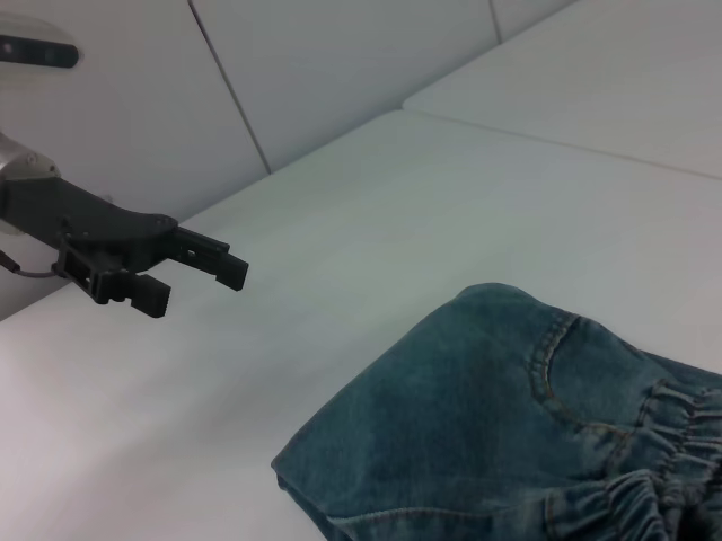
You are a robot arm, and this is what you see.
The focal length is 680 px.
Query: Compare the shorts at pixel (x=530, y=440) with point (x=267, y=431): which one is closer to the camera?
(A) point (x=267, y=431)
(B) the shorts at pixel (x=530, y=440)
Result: B
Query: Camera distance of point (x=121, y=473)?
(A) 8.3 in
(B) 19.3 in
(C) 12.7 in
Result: B
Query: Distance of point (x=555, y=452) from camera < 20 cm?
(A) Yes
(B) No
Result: B
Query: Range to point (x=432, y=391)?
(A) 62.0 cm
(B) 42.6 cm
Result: B
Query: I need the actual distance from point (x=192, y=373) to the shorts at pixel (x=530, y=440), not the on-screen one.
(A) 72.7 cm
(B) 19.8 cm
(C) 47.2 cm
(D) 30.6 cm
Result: D
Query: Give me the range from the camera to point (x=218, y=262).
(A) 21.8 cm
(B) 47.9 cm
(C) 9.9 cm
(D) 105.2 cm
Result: B
